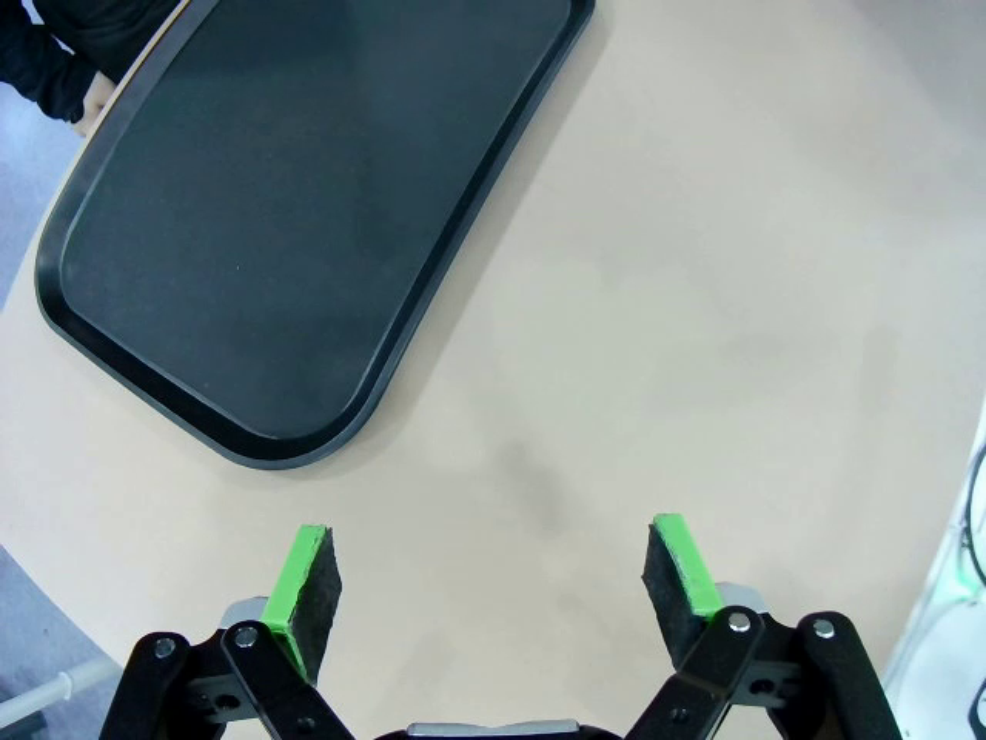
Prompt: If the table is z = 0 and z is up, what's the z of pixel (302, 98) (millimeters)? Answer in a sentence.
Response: Measured up from the table, pixel (302, 98) is at 0 mm.

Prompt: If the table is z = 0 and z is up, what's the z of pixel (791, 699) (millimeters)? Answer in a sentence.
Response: Pixel (791, 699) is 156 mm above the table.

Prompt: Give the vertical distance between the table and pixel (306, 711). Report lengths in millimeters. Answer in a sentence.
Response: Pixel (306, 711) is 175 mm above the table.

